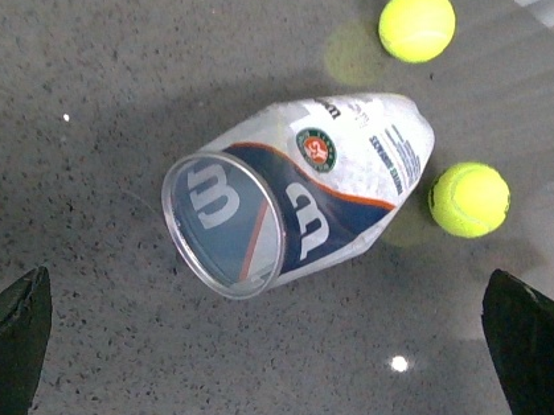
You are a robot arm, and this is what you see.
- left/right shift for the ball at (418, 20): right 7 inches
- the can at (295, 192) separation from fingertips: 6 inches
